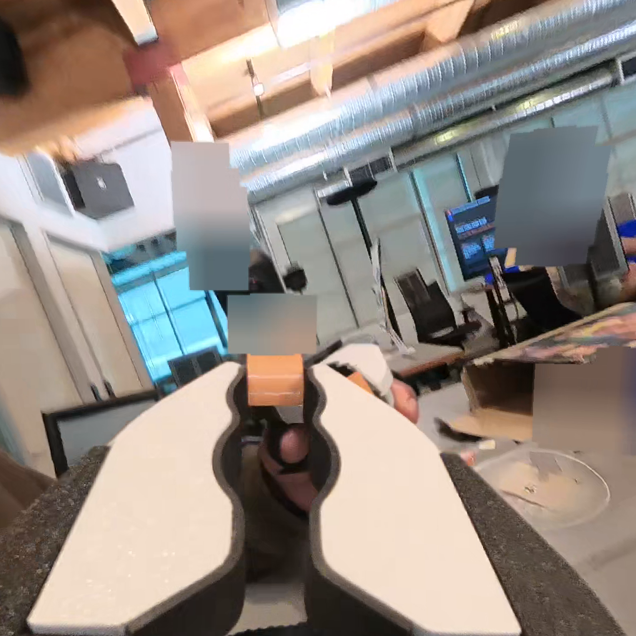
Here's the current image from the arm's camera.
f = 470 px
**Question:** Which is at less depth: the orange rounded brick at (275, 388) or the point at (460, 631)?
**Answer:** point at (460, 631)

**Question:** Give the depth of the point at (45, 628) relative to the camera. Report lengths in cm. Leave out the unit.
**Answer:** 5.3

**Question:** What's the distance to the point at (22, 457) from the camera position in cm? Leave out the unit.
**Answer:** 241.7

**Question:** Distance of the point at (369, 349) from the lens in cm? Leave out the unit.
**Answer:** 26.1

**Question:** How far back is the point at (549, 4) relative to the point at (535, 625), as seen by the camera in cm? Leave out the unit.
**Answer:** 498.4

**Question:** What's the distance from my viewpoint to the point at (66, 495) in cm? Leave out the unit.
**Answer:** 7.5

**Question:** Checking: how far is the point at (66, 495) from the orange rounded brick at (275, 388) in cm? Leave out the unit.
**Answer:** 6.6

